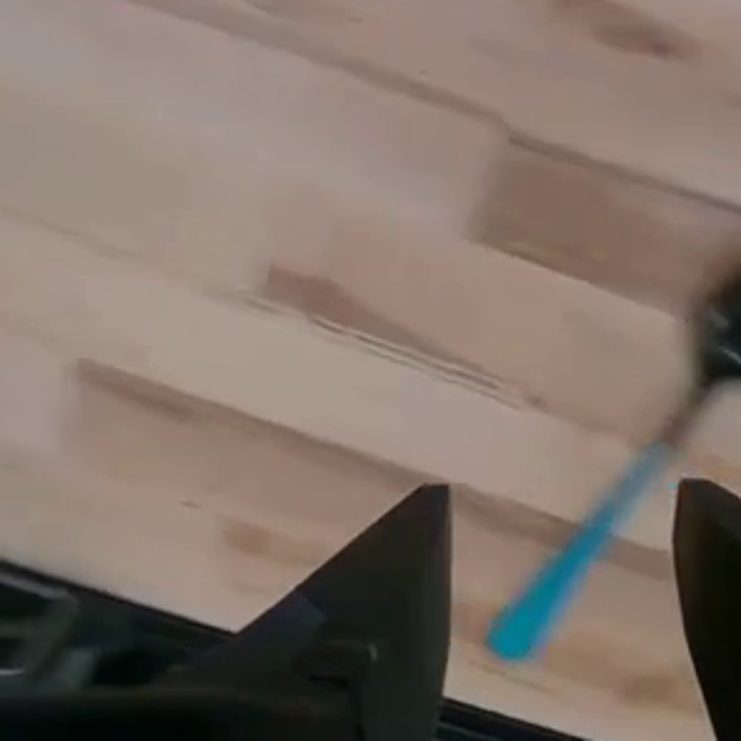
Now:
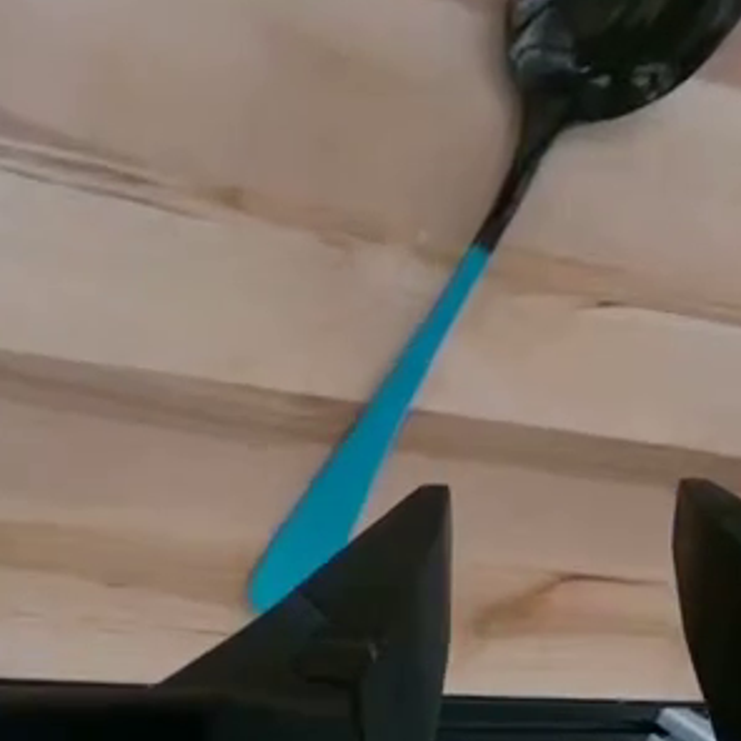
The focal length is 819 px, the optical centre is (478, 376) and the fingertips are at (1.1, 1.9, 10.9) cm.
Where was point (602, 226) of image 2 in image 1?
out of view
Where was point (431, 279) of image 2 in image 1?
[634, 458]
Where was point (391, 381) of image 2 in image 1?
[600, 515]
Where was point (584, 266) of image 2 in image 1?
[728, 463]
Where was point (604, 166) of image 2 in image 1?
out of view
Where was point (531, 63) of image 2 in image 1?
[709, 348]
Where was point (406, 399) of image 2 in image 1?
[607, 527]
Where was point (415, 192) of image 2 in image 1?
[634, 408]
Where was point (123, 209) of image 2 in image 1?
[480, 398]
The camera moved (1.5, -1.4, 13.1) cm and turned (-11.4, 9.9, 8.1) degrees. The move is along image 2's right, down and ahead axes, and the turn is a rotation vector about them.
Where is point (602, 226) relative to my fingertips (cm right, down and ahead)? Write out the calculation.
Match in image 1: out of view, so can't triangulate
Estimated depth: about 18.0 cm
Right of the camera = (x - centre x) * depth / focal length = (602 - 478) * 18.0 / 819 = 2.7 cm
Down from the camera = (y - centre y) * depth / focal length = (226 - 376) * 18.0 / 819 = -3.3 cm
Offset = (right, down, depth) - fingertips = (2.7, -3.3, 18.0) - (1.1, 1.9, 10.9) = (1.6, -5.2, 7.1) cm
Between the fingers? no
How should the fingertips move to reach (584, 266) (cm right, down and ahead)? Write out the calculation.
Match in image 1: (728, 463)
Lens distortion: small
Without the rotation = (728, 463) rotated by (11.4, -9.9, -8.1) degrees = (578, 274)
Disparity in y = 274 - 266 = 8 px, too small to triangulate
Estimated depth: about 18.3 cm
Right of the camera = (x - centre x) * depth / focal length = (584 - 478) * 18.3 / 819 = 2.4 cm
Down from the camera = (y - centre y) * depth / focal length = (266 - 376) * 18.3 / 819 = -2.5 cm
Offset = (right, down, depth) - fingertips = (2.4, -2.5, 18.3) - (1.1, 1.9, 10.9) = (1.3, -4.4, 7.4) cm
Between the fingers? no
